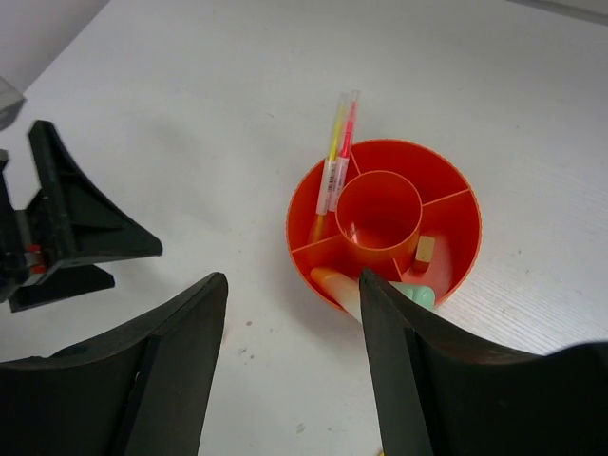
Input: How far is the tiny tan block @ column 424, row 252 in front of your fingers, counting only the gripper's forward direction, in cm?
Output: The forward offset of the tiny tan block @ column 424, row 252 from the gripper's fingertips along the gripper's axis is 10.3 centimetres.
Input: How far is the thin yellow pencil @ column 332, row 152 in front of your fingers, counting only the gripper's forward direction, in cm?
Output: The forward offset of the thin yellow pencil @ column 332, row 152 from the gripper's fingertips along the gripper's axis is 16.7 centimetres.
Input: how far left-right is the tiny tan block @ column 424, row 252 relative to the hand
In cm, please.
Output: The lateral move that lines the hand up with the tiny tan block @ column 424, row 252 is 10.3 centimetres to the right.
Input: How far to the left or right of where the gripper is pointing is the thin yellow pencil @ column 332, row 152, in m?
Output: Compared with the fingertips, the thin yellow pencil @ column 332, row 152 sits off to the side by 0.028 metres to the right.
